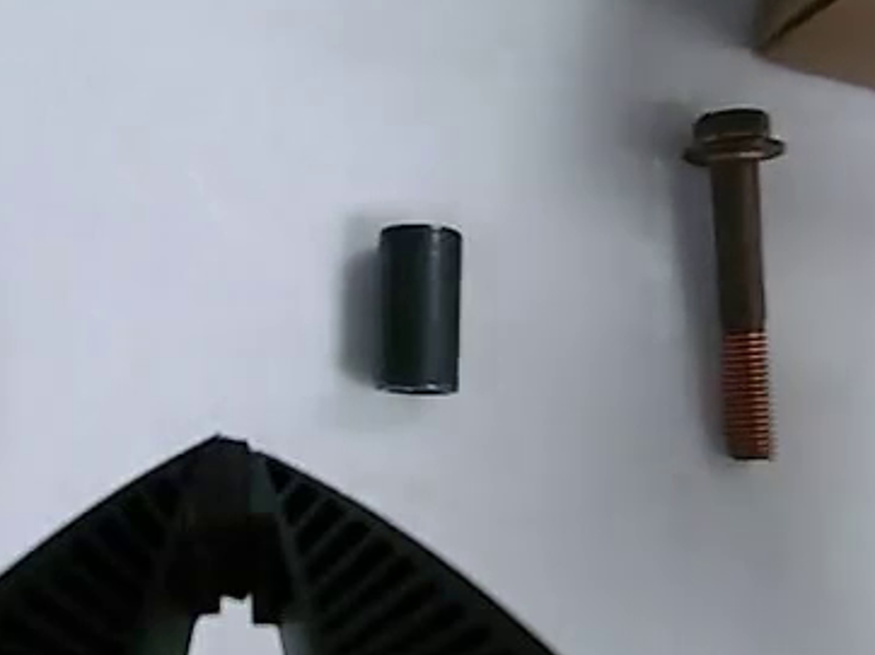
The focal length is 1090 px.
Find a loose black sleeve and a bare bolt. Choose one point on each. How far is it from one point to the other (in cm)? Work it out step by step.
Loose black sleeve: at (416, 308), depth ≈ 22.9 cm
Bare bolt: at (738, 283), depth ≈ 23.8 cm
Difference in the image plane ≈ 7.1 cm
Depth difference = 23.8 - 22.9 = 0.9 cm
Total distance = √(difference in the image plane² + depth difference²) = √(7.1² + 0.9²) = 7.2 cm
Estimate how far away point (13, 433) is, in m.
0.234
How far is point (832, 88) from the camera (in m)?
0.257
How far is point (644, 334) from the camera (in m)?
0.244
